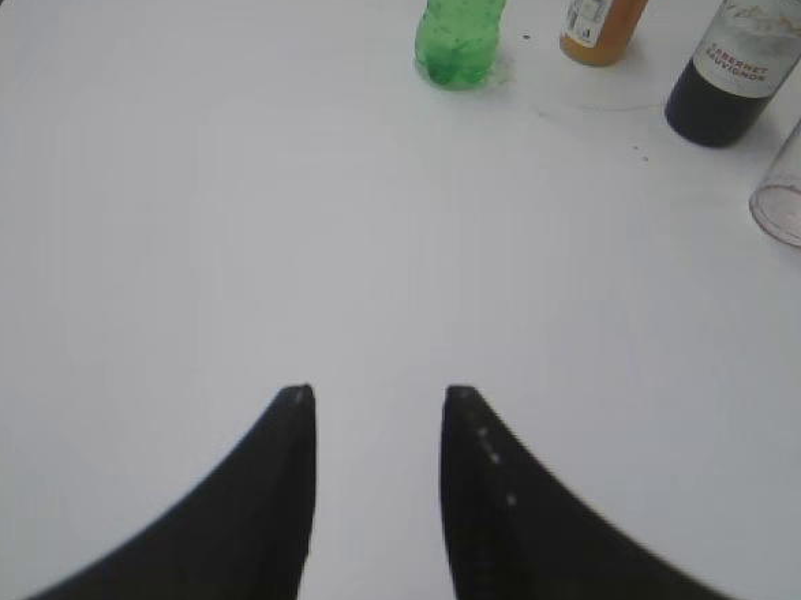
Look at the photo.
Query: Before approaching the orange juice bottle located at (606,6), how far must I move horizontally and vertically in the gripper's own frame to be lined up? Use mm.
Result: Right by 157 millimeters, up by 73 millimeters.
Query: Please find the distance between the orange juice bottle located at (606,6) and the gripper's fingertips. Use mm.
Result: Around 425 millimeters.
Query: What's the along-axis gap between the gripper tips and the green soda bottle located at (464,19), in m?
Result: Around 0.356 meters.
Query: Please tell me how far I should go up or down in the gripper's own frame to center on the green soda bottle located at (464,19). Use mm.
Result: Up by 66 millimeters.
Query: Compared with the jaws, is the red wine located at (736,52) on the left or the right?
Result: Right.
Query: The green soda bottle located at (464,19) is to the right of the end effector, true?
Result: Yes.
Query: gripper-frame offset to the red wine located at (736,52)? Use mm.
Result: Right by 210 millimeters, up by 48 millimeters, forward by 310 millimeters.
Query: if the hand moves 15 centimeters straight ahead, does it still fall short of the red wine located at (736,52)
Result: Yes.
